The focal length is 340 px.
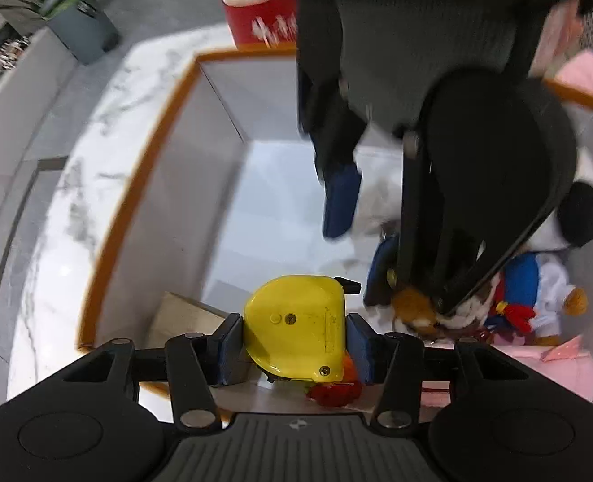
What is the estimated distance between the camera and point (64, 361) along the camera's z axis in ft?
0.832

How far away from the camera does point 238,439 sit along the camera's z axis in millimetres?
54

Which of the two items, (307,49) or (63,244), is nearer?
(307,49)

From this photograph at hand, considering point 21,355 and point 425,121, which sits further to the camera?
point 21,355

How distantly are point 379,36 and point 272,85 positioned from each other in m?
0.171

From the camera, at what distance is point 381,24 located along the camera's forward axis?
0.259 ft

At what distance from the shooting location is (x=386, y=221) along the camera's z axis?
234mm

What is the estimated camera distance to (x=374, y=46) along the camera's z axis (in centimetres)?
8.6

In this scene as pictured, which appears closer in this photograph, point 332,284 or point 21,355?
point 332,284

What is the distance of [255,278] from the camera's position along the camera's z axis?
240 mm

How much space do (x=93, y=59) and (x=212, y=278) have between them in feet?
5.333

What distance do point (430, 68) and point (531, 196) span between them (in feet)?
0.131

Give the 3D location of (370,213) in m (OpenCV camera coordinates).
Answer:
(0.053, -0.020, 0.239)

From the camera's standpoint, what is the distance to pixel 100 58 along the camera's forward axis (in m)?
1.237

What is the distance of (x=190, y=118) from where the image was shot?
214mm

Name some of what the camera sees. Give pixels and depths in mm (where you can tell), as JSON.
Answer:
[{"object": "orange-rimmed white box", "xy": [140, 193], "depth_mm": 182}, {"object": "plush toy", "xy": [521, 296]}, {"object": "yellow tape measure", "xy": [297, 325], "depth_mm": 132}, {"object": "red cup", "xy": [261, 18], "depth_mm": 289}]

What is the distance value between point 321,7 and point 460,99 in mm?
71

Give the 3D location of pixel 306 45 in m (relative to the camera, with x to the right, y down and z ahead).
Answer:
(0.004, -0.081, 0.123)
